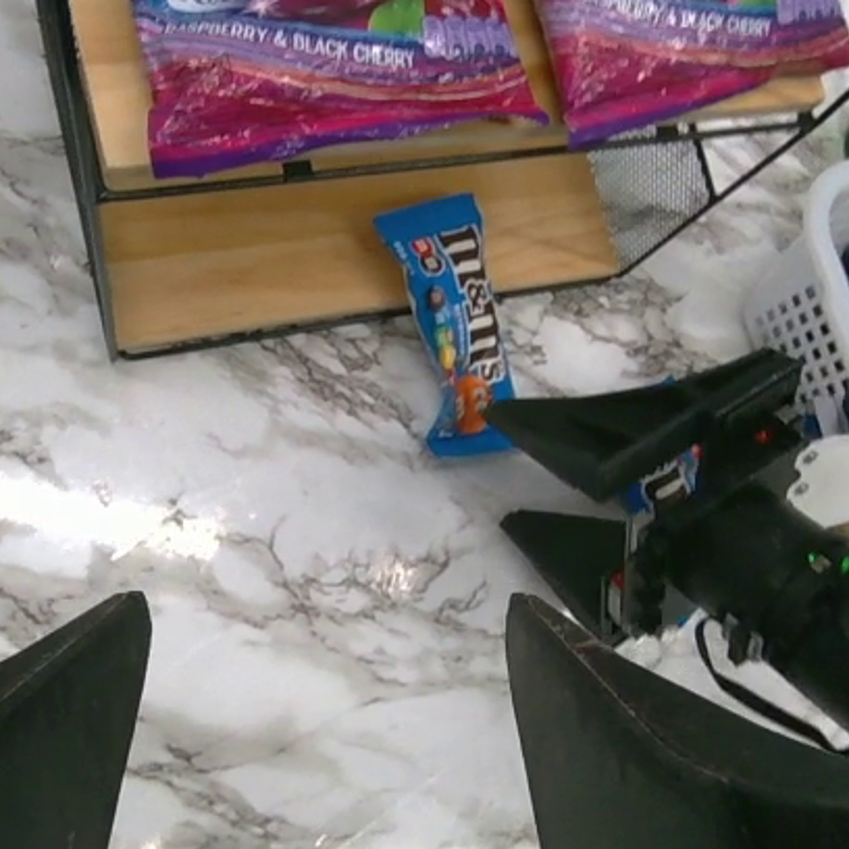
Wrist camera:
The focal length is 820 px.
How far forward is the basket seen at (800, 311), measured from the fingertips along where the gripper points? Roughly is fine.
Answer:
~28 cm
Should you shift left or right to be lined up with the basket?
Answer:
Right
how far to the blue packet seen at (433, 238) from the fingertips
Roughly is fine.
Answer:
~31 cm
